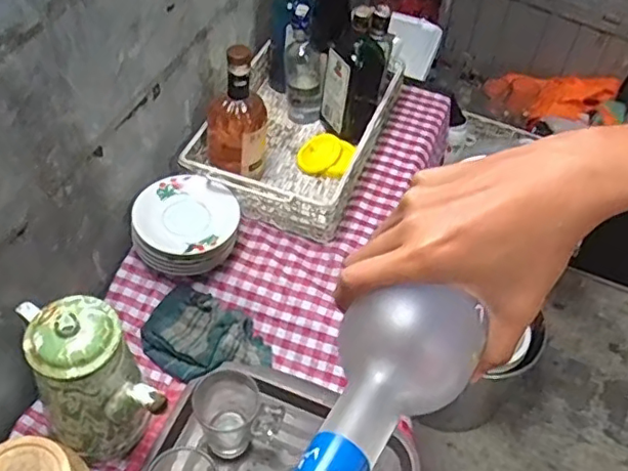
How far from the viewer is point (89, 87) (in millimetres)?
694

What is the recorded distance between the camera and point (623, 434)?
167.5cm

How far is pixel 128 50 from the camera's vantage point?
74.9 centimetres

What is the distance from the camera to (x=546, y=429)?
1.65 metres

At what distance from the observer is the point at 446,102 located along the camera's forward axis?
3.912 ft

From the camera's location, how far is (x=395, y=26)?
5.416 ft

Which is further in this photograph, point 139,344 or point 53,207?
point 139,344

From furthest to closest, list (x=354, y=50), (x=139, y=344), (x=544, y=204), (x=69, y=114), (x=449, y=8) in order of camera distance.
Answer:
1. (x=449, y=8)
2. (x=354, y=50)
3. (x=139, y=344)
4. (x=69, y=114)
5. (x=544, y=204)

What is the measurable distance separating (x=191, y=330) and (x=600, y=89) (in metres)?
1.37

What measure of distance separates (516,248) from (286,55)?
2.713 feet

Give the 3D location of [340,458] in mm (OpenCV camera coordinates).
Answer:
(11, 98, 271)

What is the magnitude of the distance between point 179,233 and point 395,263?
570 millimetres

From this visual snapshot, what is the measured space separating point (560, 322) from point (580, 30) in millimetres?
829

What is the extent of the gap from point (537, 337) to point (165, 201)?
81.8 centimetres

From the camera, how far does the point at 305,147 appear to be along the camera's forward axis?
103.9cm

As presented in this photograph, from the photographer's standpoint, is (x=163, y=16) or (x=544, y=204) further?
(x=163, y=16)

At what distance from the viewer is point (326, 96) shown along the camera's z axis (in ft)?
3.50

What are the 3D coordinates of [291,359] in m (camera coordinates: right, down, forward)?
(-0.032, 0.171, 0.838)

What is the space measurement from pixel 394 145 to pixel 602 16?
0.91 m

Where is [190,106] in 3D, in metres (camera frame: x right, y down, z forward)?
(-0.199, -0.206, 0.960)

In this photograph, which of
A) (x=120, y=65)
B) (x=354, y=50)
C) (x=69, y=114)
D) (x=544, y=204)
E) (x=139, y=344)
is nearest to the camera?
(x=544, y=204)

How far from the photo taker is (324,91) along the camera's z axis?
1.08m
